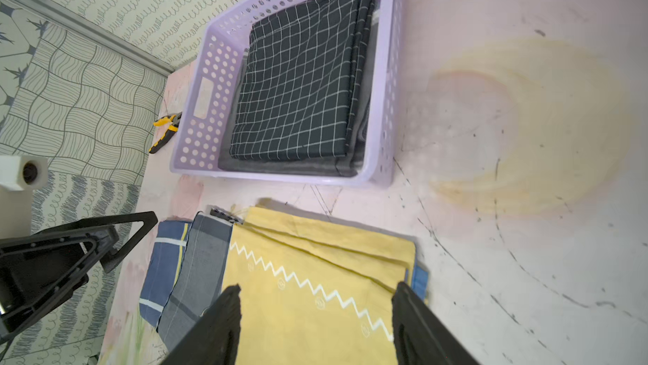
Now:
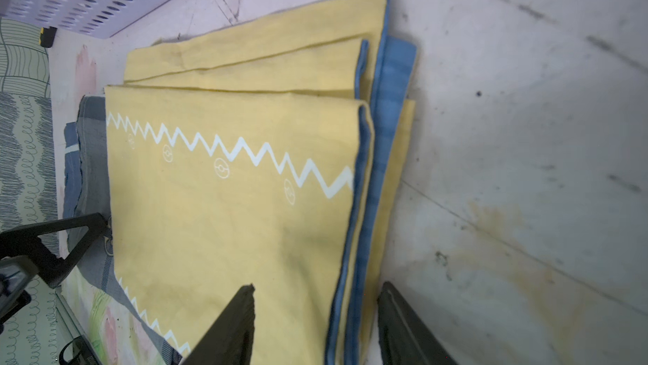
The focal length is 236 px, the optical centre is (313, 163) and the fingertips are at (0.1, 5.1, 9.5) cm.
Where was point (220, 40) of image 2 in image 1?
[324, 228]
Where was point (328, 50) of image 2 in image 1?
[389, 266]
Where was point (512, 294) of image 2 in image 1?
out of view
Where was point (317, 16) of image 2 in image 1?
[382, 242]
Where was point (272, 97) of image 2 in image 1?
[359, 277]
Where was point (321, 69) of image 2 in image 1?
[386, 275]
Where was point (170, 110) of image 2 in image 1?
[289, 260]
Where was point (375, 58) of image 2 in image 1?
[411, 277]
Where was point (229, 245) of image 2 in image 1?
[318, 353]
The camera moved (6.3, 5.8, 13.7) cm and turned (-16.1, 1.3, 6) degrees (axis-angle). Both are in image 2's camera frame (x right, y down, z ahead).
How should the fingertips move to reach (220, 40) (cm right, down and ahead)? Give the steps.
In image 1: (324, 228)
Lens distortion: small, but non-square pixels can throw off triangulation
Estimated depth: about 13.5 cm
Right of the camera: about -5.3 cm
Down from the camera: about -6.6 cm
From the fingertips = (right, down, depth) - fingertips = (-5.3, -6.6, 13.5) - (0.1, 5.1, 9.5) = (-5.4, -11.7, 4.0) cm
Between the fingers? no
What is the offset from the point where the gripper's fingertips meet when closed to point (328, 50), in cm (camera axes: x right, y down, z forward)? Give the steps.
In image 1: (389, 266)
Lens distortion: small, but non-square pixels can throw off triangulation
Estimated depth: about 9.3 cm
Right of the camera: about 0.6 cm
Down from the camera: about -4.1 cm
From the fingertips = (right, down, depth) - fingertips = (0.6, -4.1, 9.3) - (0.1, 5.1, 9.5) = (0.5, -9.2, -0.2) cm
Between the fingers? no
